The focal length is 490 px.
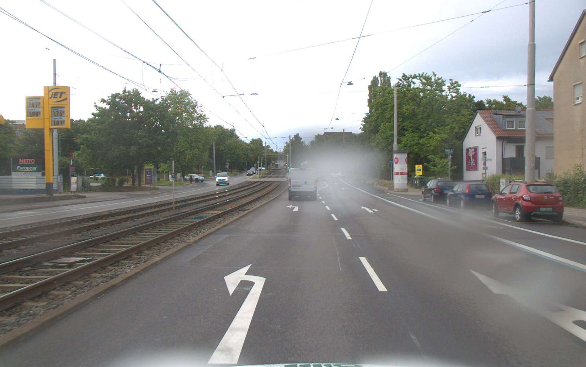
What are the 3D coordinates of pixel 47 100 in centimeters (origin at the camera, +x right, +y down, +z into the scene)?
(-1894, -575, 3729)

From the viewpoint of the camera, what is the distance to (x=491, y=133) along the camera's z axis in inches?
2113

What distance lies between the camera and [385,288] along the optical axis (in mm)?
7173

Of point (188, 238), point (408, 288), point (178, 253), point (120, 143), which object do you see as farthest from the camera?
point (120, 143)

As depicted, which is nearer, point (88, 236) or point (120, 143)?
point (88, 236)

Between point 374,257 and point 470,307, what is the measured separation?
3963 millimetres

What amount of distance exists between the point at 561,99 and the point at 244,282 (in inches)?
1307

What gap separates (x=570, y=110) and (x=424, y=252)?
90.1 ft

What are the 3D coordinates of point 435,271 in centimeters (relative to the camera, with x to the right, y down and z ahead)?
(241, 152, 862)

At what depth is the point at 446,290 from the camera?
7034 millimetres

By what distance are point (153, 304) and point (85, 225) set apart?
12.9 meters

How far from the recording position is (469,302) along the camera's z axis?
6.32 m

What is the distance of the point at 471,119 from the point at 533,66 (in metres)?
42.4

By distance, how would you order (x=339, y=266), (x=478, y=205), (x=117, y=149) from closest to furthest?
(x=339, y=266) → (x=478, y=205) → (x=117, y=149)

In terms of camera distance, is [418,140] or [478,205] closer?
[478,205]

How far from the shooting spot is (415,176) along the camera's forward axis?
5993 centimetres

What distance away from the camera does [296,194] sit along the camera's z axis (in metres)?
33.9

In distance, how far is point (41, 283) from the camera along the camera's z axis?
299 inches

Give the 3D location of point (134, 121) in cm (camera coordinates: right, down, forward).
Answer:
(-2041, -704, 6144)

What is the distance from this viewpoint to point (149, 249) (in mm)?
11122

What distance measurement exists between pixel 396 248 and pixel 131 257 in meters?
5.92

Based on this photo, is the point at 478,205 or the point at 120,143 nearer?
the point at 478,205

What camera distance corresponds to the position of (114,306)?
606cm
